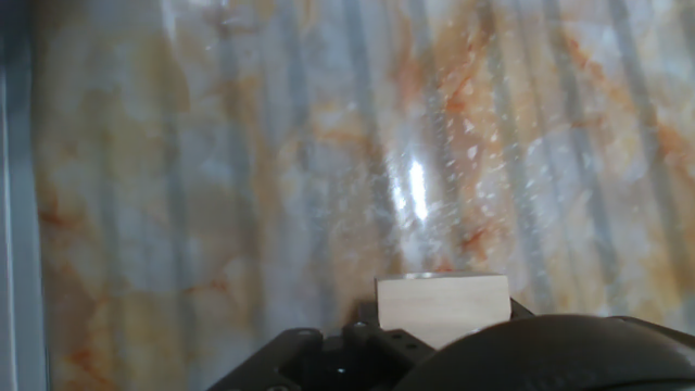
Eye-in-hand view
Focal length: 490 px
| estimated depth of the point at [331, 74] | 0.338 m |
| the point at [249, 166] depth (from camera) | 0.329 m |
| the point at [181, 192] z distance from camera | 0.328 m |
